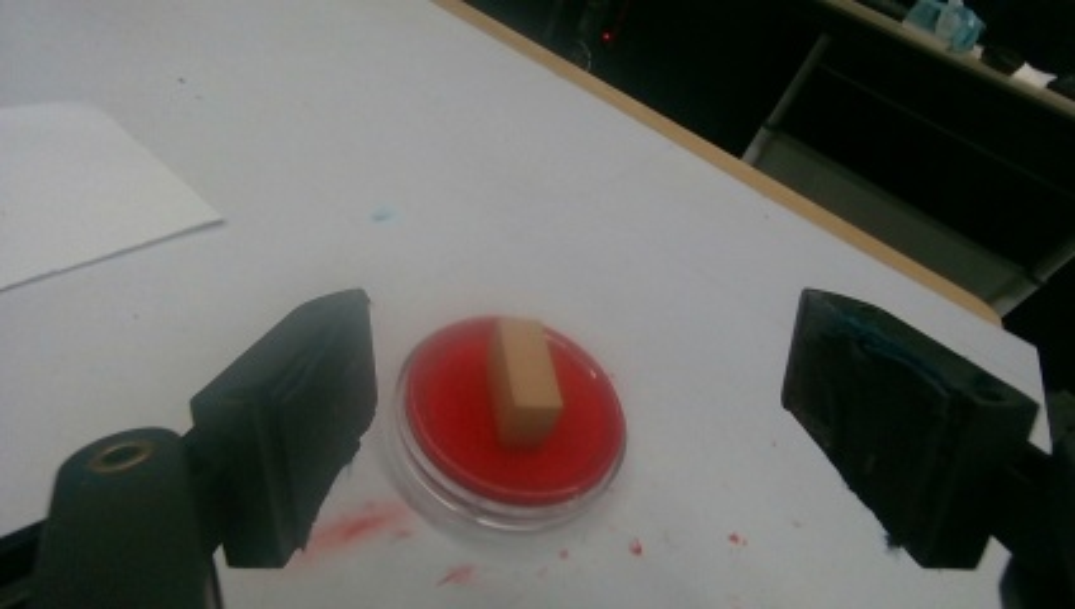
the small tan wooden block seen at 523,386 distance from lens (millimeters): 160
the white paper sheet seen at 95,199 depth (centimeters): 21.2
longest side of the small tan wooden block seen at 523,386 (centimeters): 4.0
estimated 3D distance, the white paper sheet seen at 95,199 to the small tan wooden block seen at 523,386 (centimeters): 18.7
